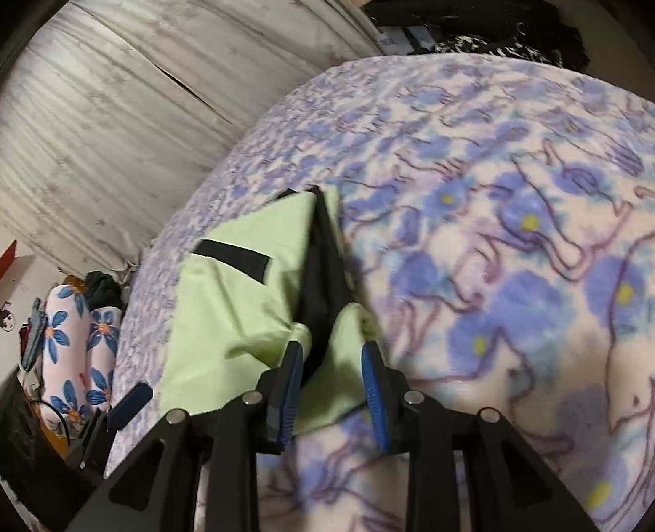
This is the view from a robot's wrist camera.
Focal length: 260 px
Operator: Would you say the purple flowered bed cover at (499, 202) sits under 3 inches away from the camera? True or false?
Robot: false
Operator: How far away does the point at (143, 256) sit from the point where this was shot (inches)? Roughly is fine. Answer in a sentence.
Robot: Along the camera's viewing axis, the point at (143, 256) is 53 inches out.
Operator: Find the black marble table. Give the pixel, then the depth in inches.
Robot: There isn't a black marble table in this view.
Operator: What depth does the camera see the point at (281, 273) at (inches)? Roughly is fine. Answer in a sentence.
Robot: The distance from the camera to the point at (281, 273) is 8 inches.
